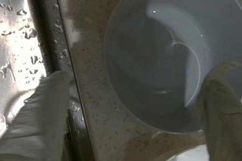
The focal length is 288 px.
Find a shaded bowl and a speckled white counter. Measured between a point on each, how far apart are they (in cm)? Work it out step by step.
Shaded bowl: at (168, 25), depth: about 27.2 cm
Speckled white counter: at (99, 127), depth: about 25.4 cm
Difference in the image plane: about 11.6 cm
Depth difference = 27.2 - 25.4 = 1.8 cm
Distance = sqrt(difference in the image plane^2 + depth difference^2) = sqrt(11.6^2 + 1.8^2) = 11.7 cm
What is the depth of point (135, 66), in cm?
26.2
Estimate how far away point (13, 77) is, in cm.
44.5
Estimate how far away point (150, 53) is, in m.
0.268
